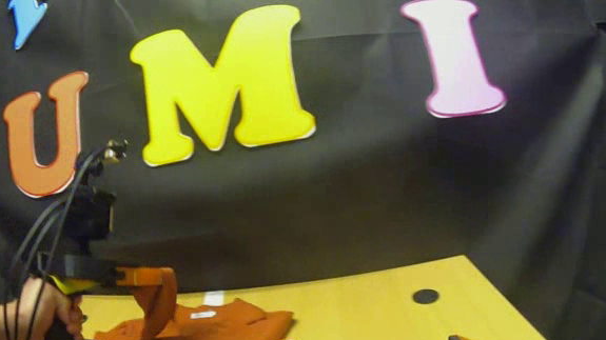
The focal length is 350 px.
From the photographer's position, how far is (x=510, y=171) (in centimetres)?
63.7

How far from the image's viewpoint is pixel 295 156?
24.92 inches

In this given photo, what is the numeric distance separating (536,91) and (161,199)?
0.84 metres

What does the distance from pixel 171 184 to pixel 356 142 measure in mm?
380

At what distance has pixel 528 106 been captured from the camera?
1.960 ft

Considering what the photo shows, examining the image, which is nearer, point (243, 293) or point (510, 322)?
point (510, 322)

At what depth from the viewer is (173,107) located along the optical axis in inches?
24.73

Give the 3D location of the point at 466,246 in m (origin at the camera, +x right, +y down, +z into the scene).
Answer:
(0.376, 0.201, 0.699)

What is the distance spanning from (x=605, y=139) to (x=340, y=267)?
0.71 m

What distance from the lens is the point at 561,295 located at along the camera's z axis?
637 mm

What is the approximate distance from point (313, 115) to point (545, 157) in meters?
0.52

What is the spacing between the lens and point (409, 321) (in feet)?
1.69

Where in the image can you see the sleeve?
[152, 310]

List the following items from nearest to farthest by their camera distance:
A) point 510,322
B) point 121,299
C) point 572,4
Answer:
point 510,322, point 572,4, point 121,299

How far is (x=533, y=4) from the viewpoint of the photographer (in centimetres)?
55.1

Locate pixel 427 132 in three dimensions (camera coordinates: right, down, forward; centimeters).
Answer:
(23.7, -8.7, 62.1)

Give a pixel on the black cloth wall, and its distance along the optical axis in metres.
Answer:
(540, 182), 0.629 metres

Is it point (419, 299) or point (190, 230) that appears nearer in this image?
point (419, 299)

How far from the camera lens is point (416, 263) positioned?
0.72m
